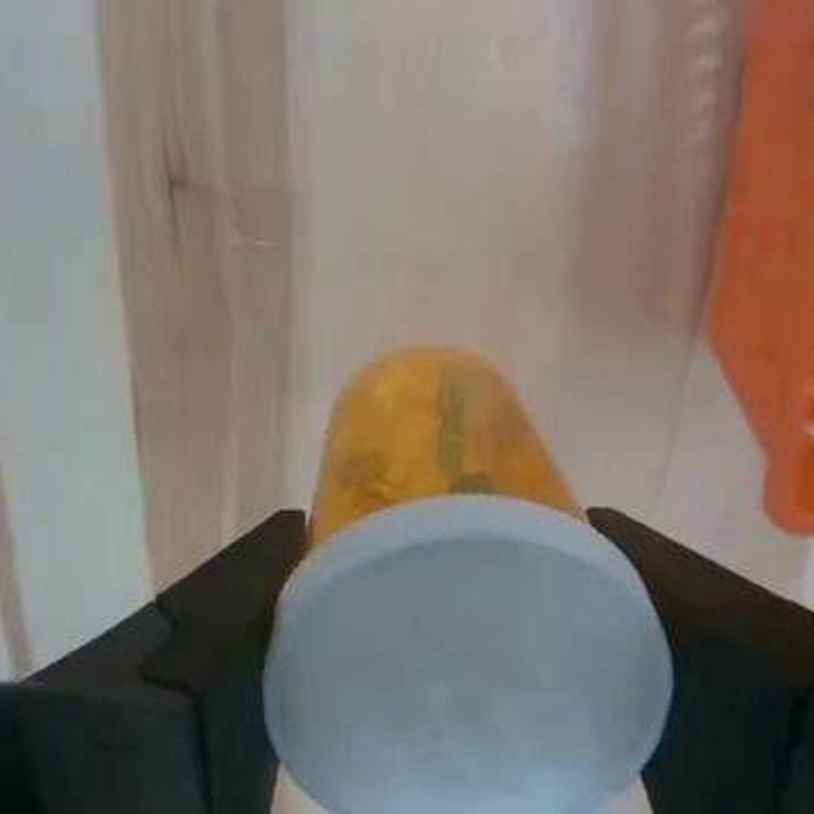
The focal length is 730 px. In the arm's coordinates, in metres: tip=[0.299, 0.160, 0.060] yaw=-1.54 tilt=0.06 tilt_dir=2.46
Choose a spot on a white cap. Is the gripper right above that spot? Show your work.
White cap: pixel (471, 674)
Where the gripper would land: (447, 534)
Gap right in the picture ≈ 0.000 m
Gap up in the picture ≈ 0.008 m (as if seen from straight overhead; perspective puts the point's pixel below the landing spot)
Picture right, in the arm's axes = (cos(yaw), sin(yaw)) = (cos(-1.54), sin(-1.54)) = (0.031, -1.000)
Picture up, in the arm's axes = (-sin(yaw), cos(yaw)) = (1.000, 0.031)
Move = gap right × picture right + gap up × picture up = 0.000 × (0.031, -1.000) + 0.008 × (1.000, 0.031) = (0.008, 0.000) m
Target = tip + move = (0.299, 0.160) + (0.008, 0.000) = (0.307, 0.160) m
Distance to move = √(0.008² + 0.000²) = 0.008 m
Lined up (within 0.02 m)? 0.008 < 0.02, so yes
